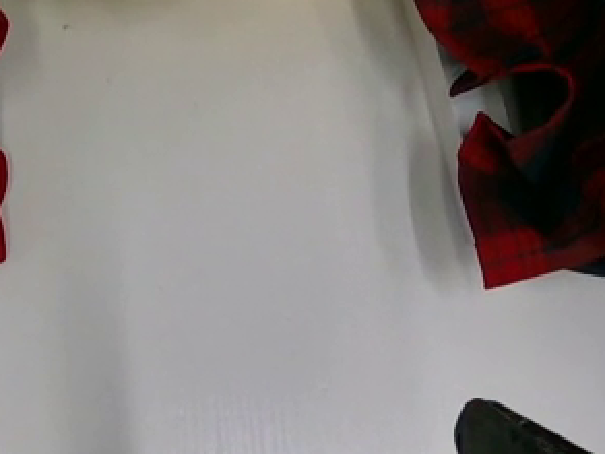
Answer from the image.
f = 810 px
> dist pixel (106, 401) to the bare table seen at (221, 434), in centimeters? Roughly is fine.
Approximately 5cm.
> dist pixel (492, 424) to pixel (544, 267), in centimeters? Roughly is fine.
Approximately 24cm.
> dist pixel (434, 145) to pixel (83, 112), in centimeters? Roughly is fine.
Approximately 17cm.
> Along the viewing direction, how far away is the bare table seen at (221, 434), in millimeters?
Roughly 346mm from the viewpoint.
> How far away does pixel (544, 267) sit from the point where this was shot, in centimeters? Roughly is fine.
I'd say 36cm.
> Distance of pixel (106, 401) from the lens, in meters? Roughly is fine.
Somewhere near 0.34m.
